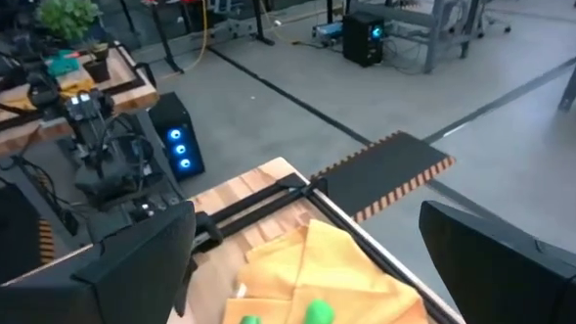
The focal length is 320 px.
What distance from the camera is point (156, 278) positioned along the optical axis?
80mm

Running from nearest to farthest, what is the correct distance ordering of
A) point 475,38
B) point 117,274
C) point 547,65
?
point 117,274
point 547,65
point 475,38

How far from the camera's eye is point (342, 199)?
198.6 cm

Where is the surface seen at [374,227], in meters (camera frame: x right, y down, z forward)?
(0.485, 0.369, 1.799)

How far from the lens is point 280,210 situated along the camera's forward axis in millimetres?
796

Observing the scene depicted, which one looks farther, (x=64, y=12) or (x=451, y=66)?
(x=451, y=66)

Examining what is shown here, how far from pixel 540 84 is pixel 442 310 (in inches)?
125.32

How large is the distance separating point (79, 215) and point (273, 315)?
60.89 inches

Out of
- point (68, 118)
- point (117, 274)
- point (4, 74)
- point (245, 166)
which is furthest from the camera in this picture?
point (245, 166)

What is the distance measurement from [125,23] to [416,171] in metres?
4.174

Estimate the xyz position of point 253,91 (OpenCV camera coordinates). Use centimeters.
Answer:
(-36.0, -74.1, 335.9)

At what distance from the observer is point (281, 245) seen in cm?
71.0

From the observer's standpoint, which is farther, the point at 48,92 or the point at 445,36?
the point at 445,36

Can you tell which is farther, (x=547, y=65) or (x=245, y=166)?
(x=547, y=65)

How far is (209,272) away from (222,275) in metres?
0.030

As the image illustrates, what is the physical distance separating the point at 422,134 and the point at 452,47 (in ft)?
5.788

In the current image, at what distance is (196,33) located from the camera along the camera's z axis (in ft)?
14.679

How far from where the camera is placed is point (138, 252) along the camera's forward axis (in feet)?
0.233

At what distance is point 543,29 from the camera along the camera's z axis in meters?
3.756

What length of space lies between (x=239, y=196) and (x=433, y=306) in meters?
0.507

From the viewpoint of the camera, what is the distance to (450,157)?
6.970 feet

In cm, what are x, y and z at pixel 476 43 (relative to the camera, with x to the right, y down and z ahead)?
(219.1, -137.3, 366.7)

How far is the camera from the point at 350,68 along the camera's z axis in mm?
3549
